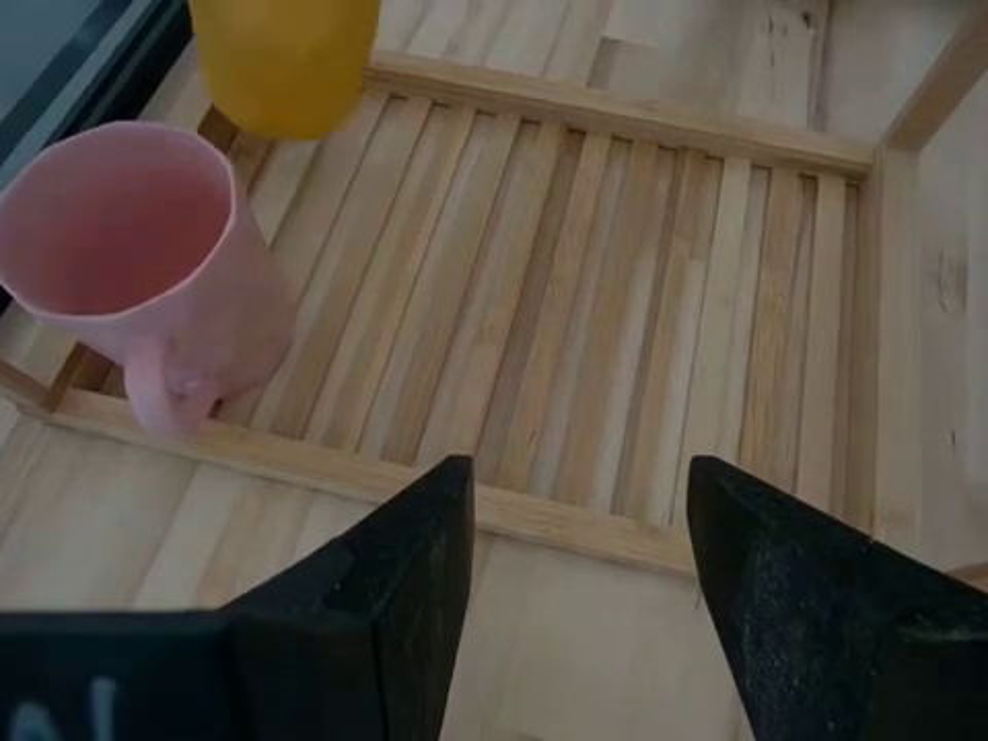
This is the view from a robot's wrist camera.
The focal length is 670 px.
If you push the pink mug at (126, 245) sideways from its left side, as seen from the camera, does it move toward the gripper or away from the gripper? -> toward the gripper
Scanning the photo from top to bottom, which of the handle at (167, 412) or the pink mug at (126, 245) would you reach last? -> the handle
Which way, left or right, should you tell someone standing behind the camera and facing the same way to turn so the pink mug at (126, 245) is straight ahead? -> left
